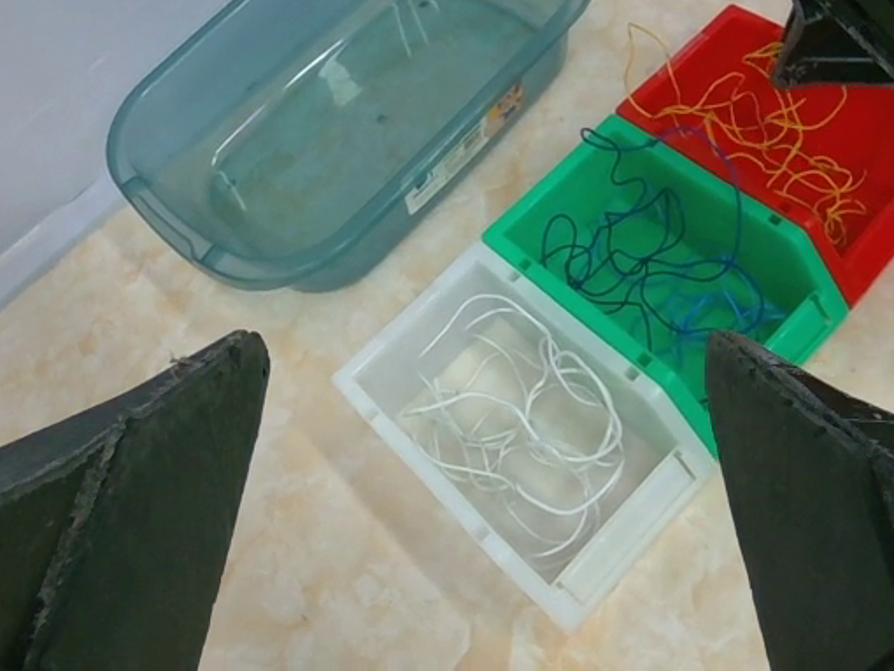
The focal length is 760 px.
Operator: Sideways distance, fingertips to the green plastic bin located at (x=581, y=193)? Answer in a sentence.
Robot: Taken left-right from the claw, the green plastic bin located at (x=581, y=193) is located 62 mm right.
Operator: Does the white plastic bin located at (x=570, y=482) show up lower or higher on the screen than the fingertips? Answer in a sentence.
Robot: In the 2D image, the white plastic bin located at (x=570, y=482) appears lower than the fingertips.
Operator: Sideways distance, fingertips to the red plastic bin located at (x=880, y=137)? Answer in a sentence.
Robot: Taken left-right from the claw, the red plastic bin located at (x=880, y=137) is located 252 mm right.
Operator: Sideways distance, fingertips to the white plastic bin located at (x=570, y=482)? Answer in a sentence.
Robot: Taken left-right from the claw, the white plastic bin located at (x=570, y=482) is located 52 mm right.
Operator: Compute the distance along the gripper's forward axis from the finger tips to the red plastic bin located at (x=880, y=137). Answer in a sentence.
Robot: Moving straight along its axis, the tool tip reaches the level of the red plastic bin located at (x=880, y=137) after 282 mm.
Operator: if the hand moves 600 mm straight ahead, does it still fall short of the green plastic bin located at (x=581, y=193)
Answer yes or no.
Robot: No
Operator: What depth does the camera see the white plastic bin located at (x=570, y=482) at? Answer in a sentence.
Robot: From the viewpoint of this photo, the white plastic bin located at (x=570, y=482) is 447 mm away.
